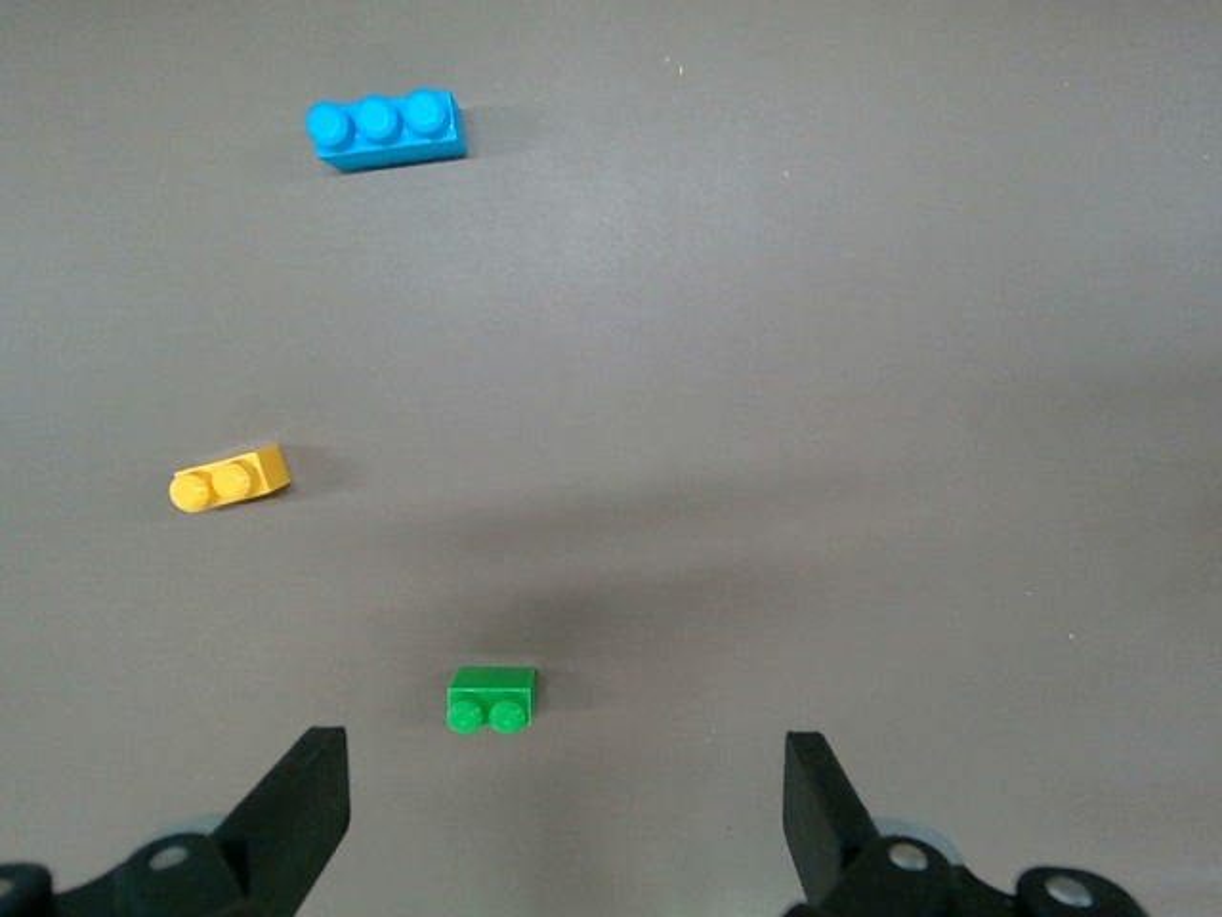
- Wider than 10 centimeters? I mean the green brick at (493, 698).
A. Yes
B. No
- B
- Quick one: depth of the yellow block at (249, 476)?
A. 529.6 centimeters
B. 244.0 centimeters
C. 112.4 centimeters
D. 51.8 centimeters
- D
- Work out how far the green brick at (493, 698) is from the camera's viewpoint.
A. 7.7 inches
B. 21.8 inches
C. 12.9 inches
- B
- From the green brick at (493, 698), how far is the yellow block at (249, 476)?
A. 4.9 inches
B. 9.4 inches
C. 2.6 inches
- B
